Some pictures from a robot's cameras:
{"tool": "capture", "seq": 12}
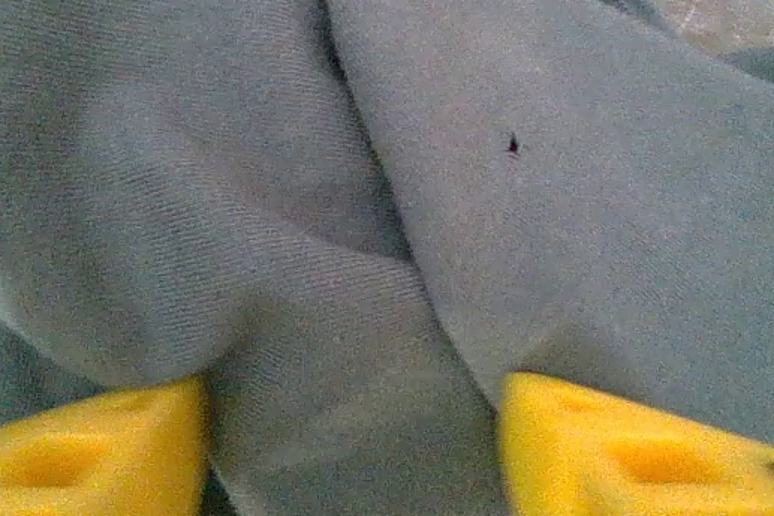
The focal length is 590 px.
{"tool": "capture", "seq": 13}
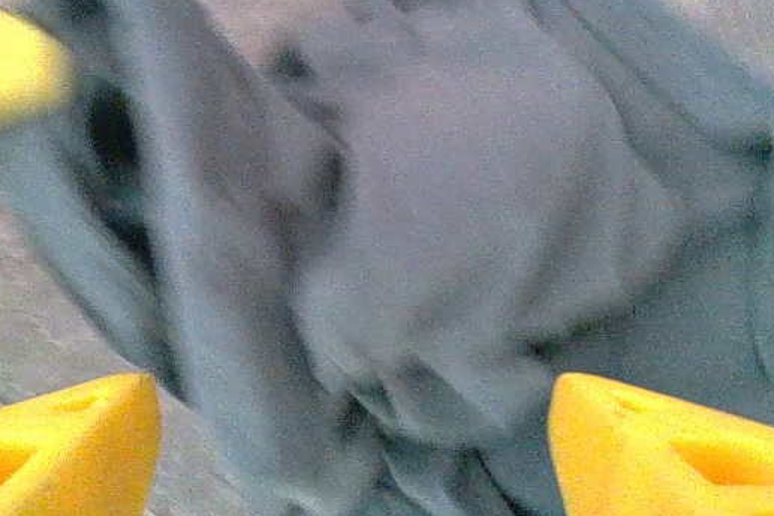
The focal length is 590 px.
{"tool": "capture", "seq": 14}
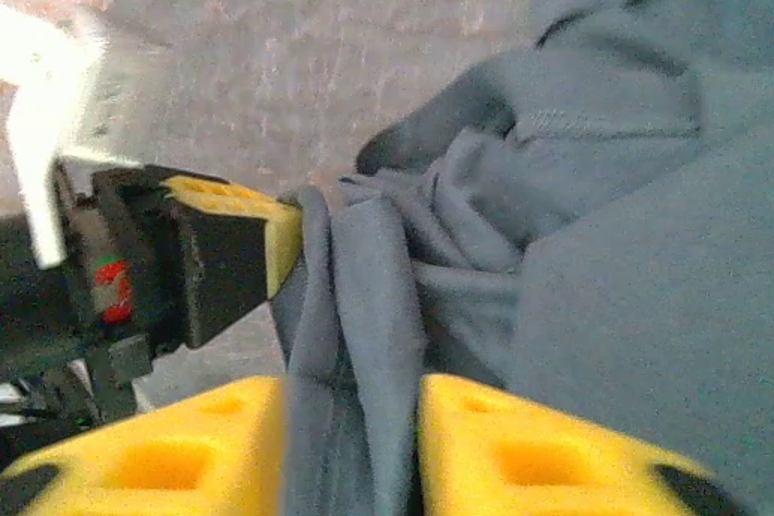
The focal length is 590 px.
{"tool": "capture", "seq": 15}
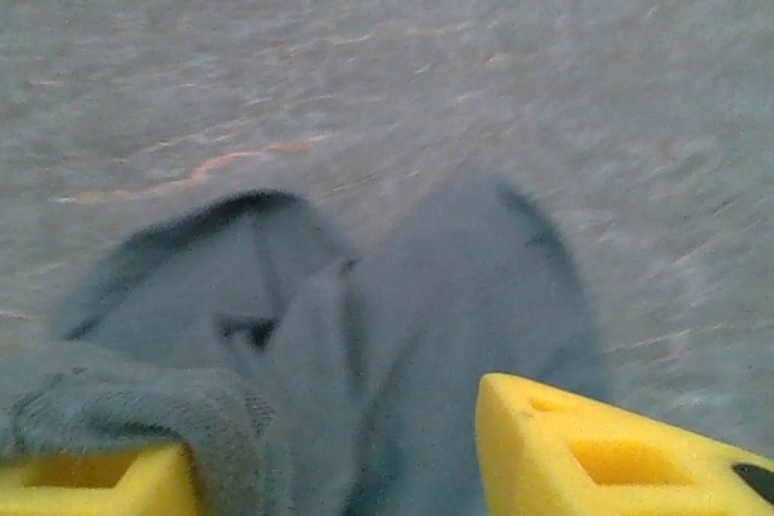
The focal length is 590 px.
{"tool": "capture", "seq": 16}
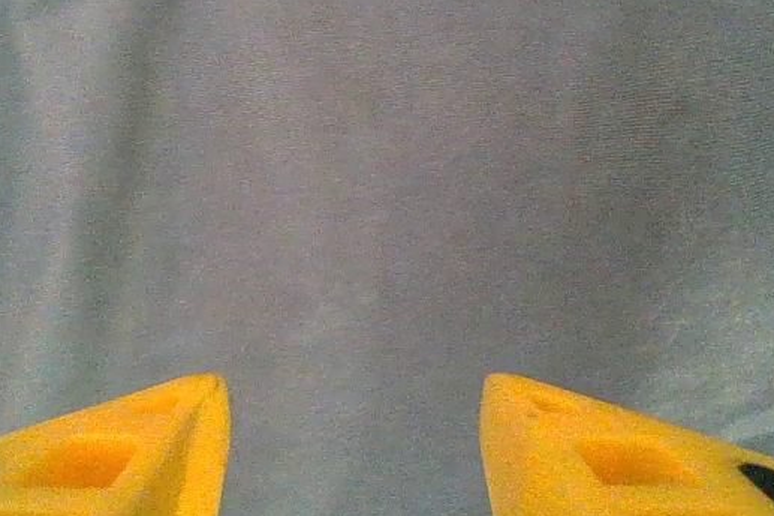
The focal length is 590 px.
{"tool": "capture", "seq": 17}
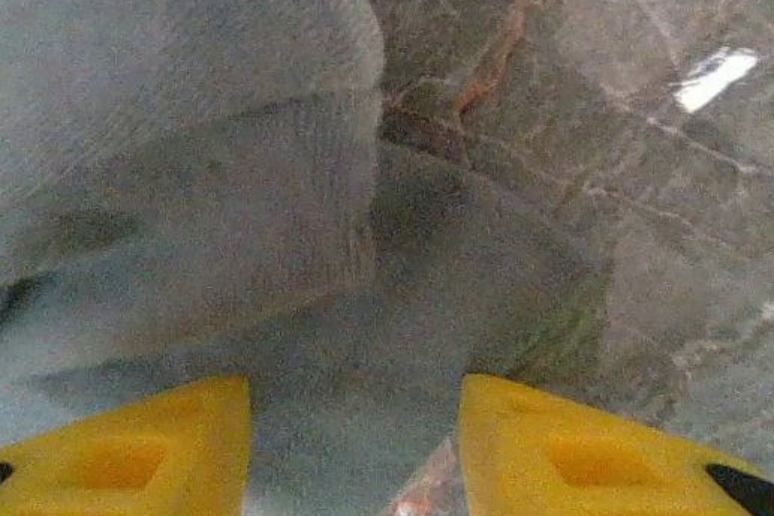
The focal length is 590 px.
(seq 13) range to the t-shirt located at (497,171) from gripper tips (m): 0.11
